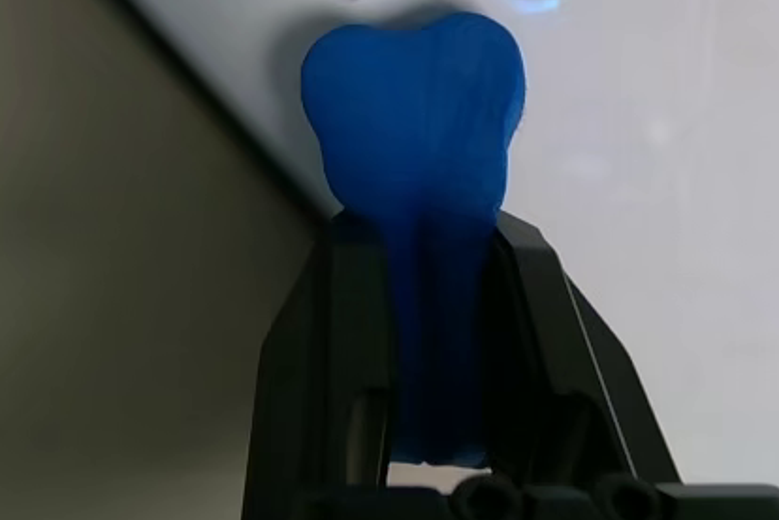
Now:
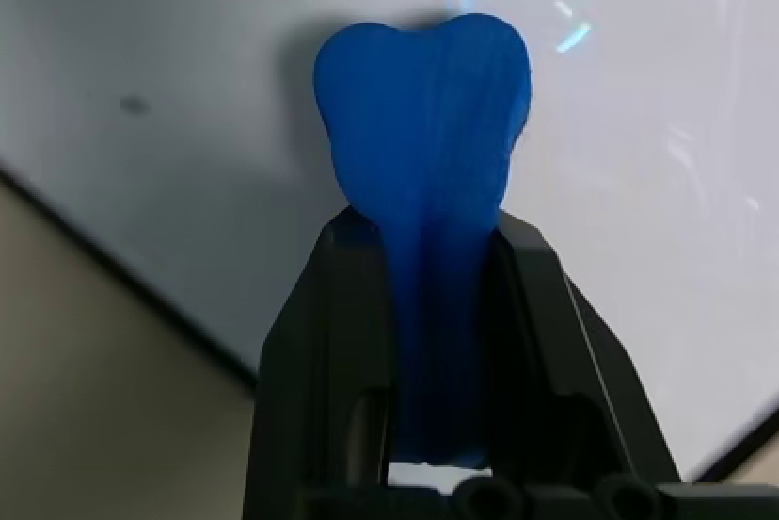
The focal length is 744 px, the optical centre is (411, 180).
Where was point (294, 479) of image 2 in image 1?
on the gripper
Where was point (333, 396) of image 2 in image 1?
on the gripper
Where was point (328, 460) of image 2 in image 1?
on the gripper
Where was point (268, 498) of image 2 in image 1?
on the gripper
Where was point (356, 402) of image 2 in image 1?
on the gripper
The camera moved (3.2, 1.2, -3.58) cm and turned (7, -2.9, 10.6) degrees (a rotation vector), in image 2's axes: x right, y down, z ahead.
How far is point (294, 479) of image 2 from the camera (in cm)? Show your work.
Match in image 1: it moves with the camera, so can't triangulate
Depth ≈ 7.4 cm
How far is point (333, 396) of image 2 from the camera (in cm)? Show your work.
Match in image 1: it moves with the camera, so can't triangulate
Depth ≈ 8.2 cm
